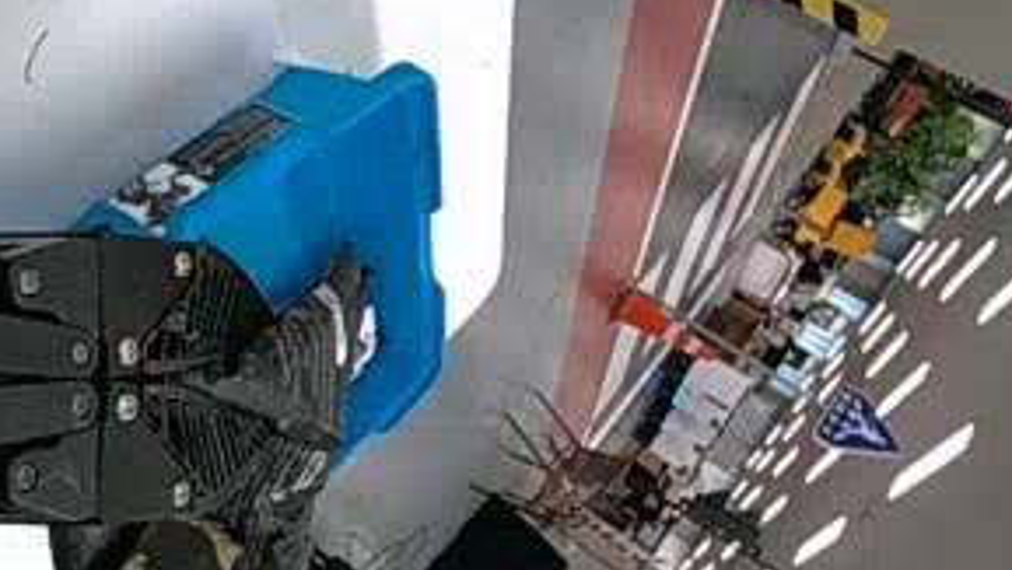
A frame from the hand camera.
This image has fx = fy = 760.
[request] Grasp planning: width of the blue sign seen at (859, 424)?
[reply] Around 356 millimeters across.
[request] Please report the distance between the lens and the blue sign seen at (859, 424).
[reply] Maybe 4490 millimeters.
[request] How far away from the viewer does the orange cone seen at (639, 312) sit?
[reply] The orange cone seen at (639, 312) sits about 5006 millimeters away.
